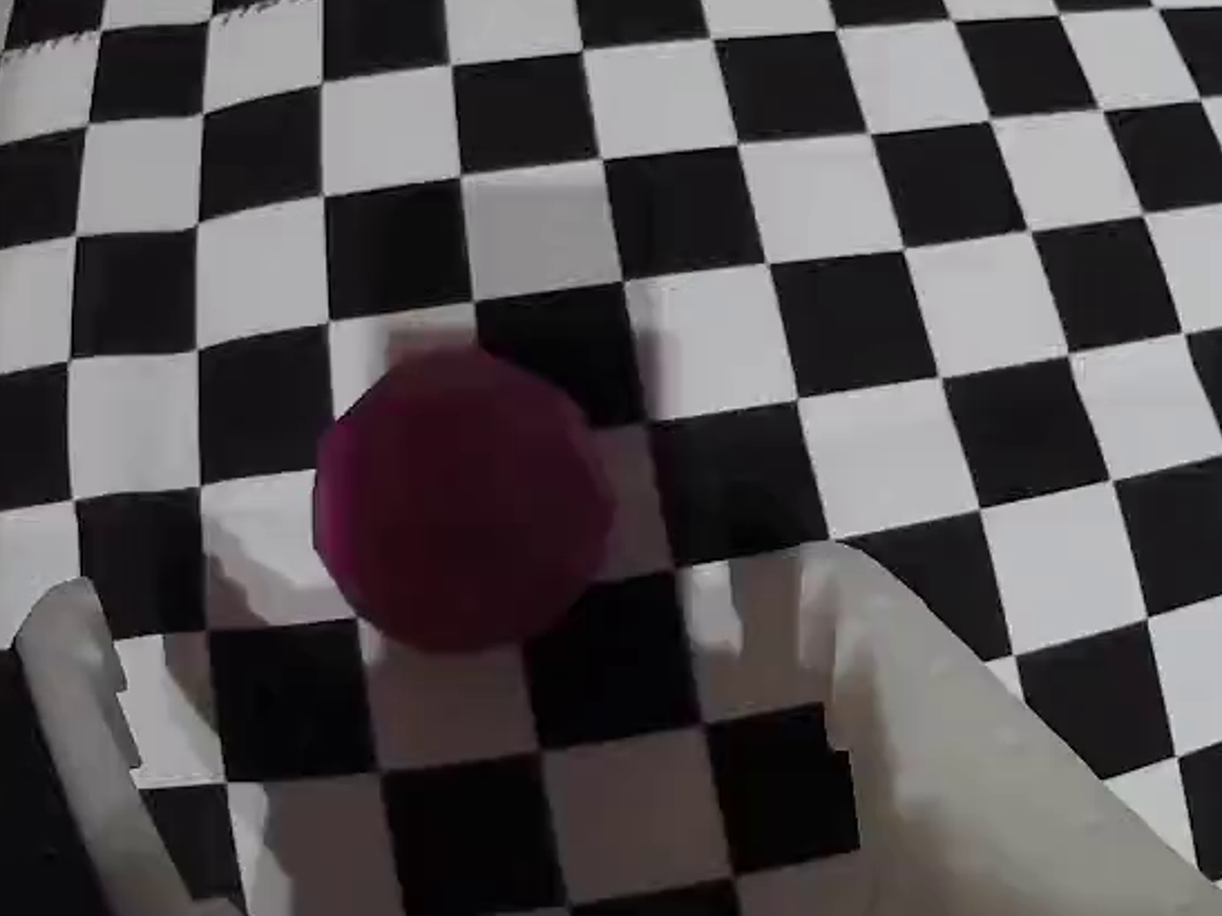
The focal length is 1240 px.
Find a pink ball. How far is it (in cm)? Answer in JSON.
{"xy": [461, 490], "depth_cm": 12.6}
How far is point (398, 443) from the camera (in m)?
0.127
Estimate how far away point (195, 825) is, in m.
0.135
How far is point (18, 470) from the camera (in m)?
0.149
